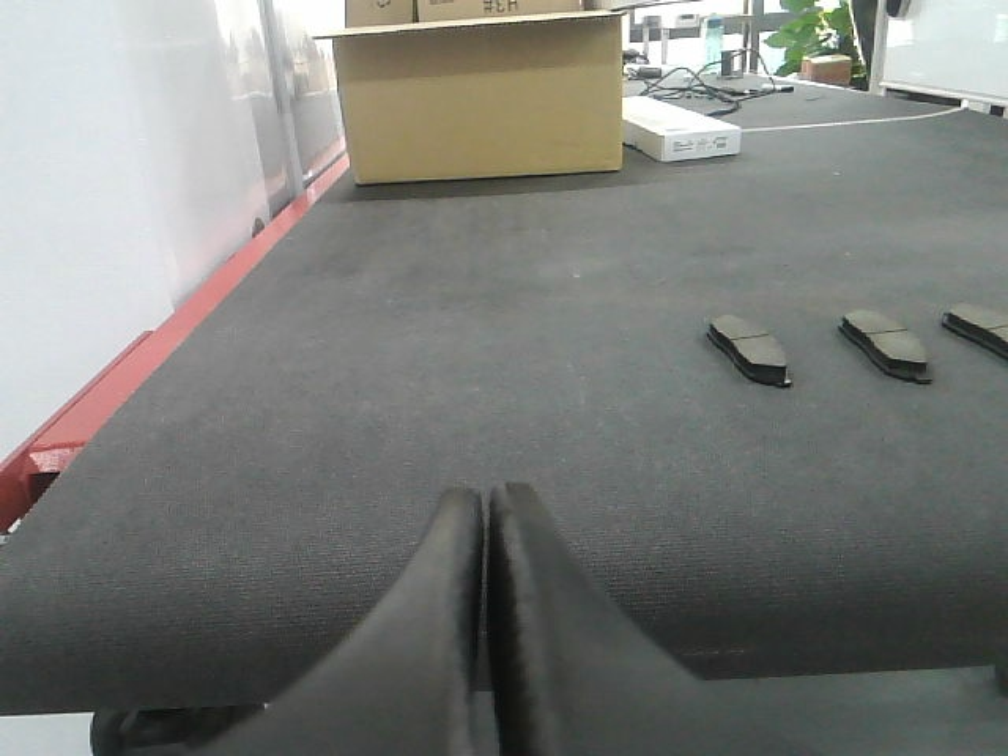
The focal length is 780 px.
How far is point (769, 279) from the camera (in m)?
0.750
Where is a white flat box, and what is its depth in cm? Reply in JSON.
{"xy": [681, 129], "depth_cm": 137.4}
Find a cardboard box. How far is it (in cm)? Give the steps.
Location: (481, 100)
Opposite edges: (343, 104), (621, 90)
Size in pixels = √((621 − 343)² + (104 − 90)²) = 278 px
Actual size ≈ 44.8 cm
Depth = focal length × actual size ÷ size in pixels = 780 × 44.8 ÷ 278 = 125.7 cm
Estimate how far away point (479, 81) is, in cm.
124.8
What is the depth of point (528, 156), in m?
1.296
